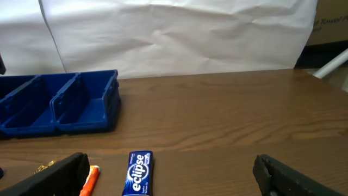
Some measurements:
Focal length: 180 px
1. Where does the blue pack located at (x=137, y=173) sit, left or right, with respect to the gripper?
left
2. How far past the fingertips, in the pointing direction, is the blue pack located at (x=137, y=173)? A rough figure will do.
0.10 metres
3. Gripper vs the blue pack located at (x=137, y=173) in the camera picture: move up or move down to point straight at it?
down
